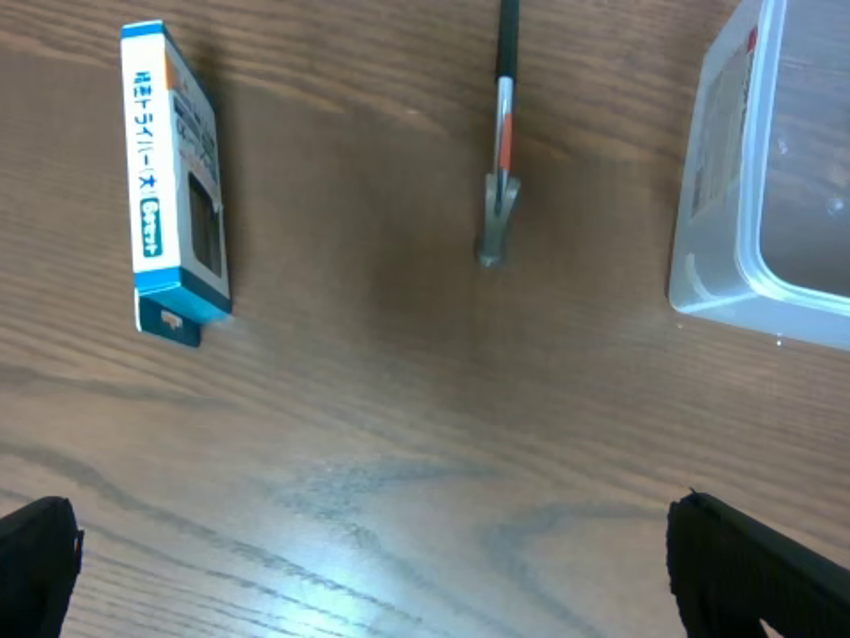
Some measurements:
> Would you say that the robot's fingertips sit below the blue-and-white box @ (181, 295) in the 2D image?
Yes
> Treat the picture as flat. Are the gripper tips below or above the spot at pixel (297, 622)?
Above
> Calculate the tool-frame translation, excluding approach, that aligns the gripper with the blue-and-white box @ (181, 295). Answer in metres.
Left 0.091 m; down 0.032 m
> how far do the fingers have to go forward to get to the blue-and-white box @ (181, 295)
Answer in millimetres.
Approx. 166 mm
